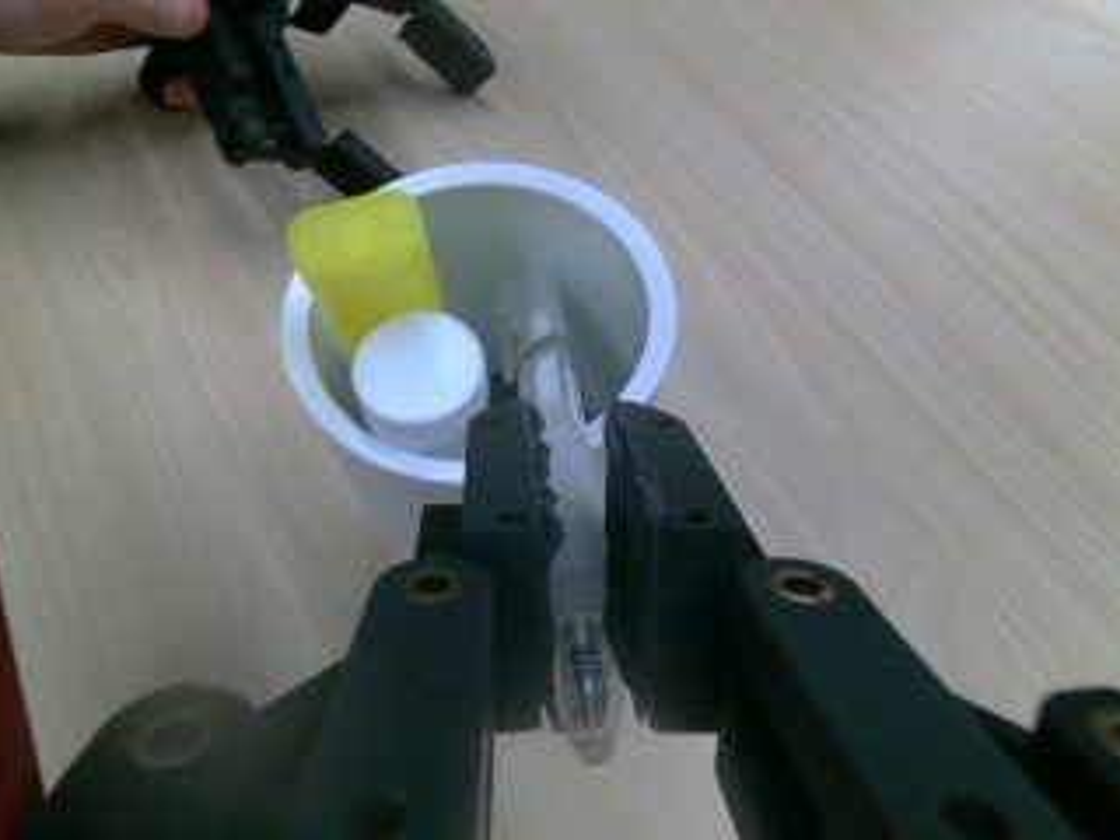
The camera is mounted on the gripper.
**Question:** Let's figure out how wide the yellow highlighter is.
**Answer:** 23 millimetres

**Question:** How far is it from the white cup at pixel <516, 218> over to the yellow highlighter at pixel <358, 239>?
**Answer:** 68 millimetres

**Question:** Which is the closer of the two, the yellow highlighter or the white cup?
**Answer:** the yellow highlighter

